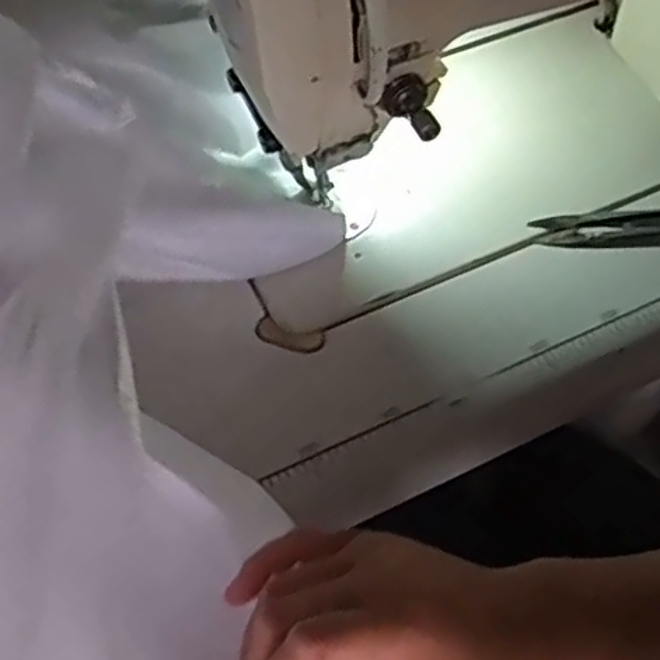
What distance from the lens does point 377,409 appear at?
609mm

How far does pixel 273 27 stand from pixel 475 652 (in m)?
0.281

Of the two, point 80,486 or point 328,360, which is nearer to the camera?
point 80,486

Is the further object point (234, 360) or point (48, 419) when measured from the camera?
point (234, 360)

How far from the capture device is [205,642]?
0.340 m

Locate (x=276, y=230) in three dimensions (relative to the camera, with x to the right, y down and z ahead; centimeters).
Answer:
(-3.2, -6.0, 52.1)

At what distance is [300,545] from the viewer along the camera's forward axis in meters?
0.359

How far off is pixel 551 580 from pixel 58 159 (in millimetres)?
295

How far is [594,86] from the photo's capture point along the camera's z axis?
0.669 meters

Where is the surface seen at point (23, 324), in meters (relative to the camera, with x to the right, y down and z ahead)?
(-0.122, -0.002, 0.349)

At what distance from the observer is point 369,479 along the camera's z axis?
483 millimetres

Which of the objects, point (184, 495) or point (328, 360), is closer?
point (184, 495)

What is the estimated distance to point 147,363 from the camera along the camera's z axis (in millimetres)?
608

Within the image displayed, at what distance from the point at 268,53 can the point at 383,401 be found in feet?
0.917

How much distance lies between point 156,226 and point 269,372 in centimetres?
18.9

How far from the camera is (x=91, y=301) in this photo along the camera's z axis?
0.354 meters

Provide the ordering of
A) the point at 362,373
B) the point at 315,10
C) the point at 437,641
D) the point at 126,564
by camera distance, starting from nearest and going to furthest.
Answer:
the point at 437,641
the point at 126,564
the point at 315,10
the point at 362,373

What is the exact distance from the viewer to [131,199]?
0.434 meters

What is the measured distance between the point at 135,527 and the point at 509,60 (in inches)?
19.60

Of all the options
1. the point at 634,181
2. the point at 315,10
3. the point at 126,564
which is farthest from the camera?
the point at 634,181

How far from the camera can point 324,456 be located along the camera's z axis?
0.485 metres

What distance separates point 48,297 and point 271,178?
249 mm

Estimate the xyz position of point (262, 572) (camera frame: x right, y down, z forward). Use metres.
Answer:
(-0.028, 0.101, 0.355)
